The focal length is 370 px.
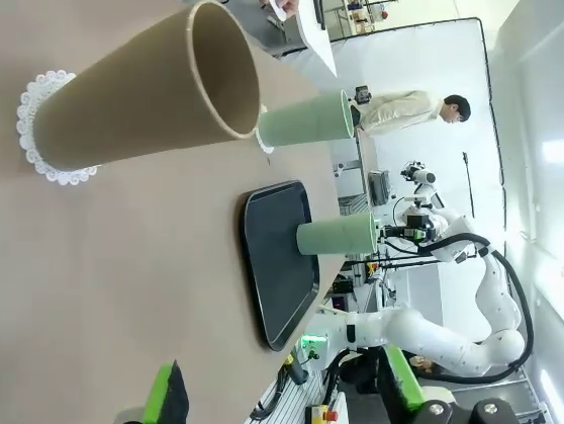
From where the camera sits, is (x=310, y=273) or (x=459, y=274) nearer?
(x=310, y=273)

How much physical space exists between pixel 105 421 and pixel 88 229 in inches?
6.40

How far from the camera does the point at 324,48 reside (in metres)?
1.535

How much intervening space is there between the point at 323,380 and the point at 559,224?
2817mm

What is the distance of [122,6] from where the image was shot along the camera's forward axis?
1.077ft

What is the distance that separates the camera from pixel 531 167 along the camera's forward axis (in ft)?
10.766

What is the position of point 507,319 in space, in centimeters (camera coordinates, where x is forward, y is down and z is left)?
(93.2, 31.6, -68.5)

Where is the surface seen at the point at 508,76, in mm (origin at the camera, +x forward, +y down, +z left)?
(3356, -1545, -2513)

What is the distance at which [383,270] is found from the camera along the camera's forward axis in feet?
9.283

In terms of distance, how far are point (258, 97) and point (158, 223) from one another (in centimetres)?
19.0

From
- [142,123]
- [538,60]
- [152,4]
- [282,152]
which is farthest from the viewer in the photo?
[538,60]

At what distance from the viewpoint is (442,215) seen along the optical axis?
1.122 m

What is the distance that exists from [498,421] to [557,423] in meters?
3.548

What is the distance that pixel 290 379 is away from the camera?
1003 mm

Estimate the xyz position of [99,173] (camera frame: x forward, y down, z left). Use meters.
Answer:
(0.293, -0.035, 0.159)

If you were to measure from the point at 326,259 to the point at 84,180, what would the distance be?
2.572ft

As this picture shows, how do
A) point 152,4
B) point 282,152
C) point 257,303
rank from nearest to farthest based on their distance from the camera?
1. point 152,4
2. point 257,303
3. point 282,152

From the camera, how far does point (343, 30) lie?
3.917 meters

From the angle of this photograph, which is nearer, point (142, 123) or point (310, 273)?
point (142, 123)

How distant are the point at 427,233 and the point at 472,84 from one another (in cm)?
293.1

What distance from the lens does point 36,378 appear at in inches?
7.79

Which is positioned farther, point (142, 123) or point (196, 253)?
point (196, 253)

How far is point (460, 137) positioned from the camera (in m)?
3.245
